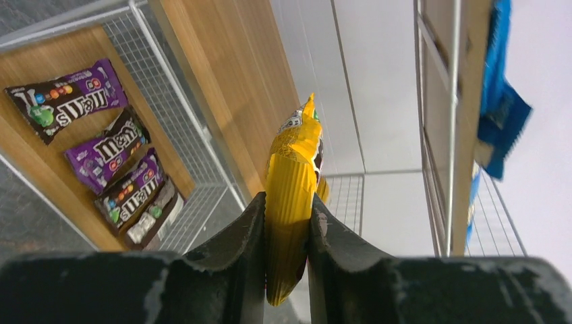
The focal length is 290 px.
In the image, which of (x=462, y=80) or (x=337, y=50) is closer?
(x=462, y=80)

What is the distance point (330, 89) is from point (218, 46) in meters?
0.348

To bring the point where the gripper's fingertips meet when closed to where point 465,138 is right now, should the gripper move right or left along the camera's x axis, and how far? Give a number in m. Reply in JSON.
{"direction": "right", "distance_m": 0.102}

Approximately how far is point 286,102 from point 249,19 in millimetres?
100

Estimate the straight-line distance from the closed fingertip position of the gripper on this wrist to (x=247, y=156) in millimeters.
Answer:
107

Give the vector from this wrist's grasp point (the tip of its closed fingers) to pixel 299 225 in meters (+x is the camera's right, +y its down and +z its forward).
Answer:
(0.005, 0.005, -0.038)

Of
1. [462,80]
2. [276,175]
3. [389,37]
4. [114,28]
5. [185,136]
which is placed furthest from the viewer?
[185,136]

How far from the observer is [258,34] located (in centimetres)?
29.3

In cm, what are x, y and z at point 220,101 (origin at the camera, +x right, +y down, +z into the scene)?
(-5.3, -4.6, 22.1)

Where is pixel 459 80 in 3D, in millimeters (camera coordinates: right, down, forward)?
(89, -43, 152)

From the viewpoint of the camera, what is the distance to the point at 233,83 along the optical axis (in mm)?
239

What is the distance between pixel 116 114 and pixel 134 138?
47mm

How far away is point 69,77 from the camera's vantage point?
329mm

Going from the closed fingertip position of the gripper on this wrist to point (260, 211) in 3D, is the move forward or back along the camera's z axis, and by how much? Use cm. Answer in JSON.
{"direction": "back", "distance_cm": 3.5}

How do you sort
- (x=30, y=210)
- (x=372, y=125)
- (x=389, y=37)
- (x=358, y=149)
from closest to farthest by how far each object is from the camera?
(x=30, y=210) < (x=389, y=37) < (x=372, y=125) < (x=358, y=149)

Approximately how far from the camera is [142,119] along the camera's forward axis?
0.440 metres

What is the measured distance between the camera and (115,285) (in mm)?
32

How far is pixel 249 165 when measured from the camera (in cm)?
25.1

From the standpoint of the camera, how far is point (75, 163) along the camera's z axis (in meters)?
0.321

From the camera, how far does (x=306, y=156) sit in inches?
4.32

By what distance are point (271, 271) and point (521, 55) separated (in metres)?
0.536

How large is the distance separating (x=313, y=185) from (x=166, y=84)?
47.2 cm

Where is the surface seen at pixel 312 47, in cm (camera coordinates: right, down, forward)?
(3.8, -20.1, 50.8)

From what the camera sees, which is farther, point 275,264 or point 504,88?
point 504,88

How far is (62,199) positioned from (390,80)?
50.9 centimetres

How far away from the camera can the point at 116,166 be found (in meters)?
0.361

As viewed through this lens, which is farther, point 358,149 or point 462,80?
point 358,149
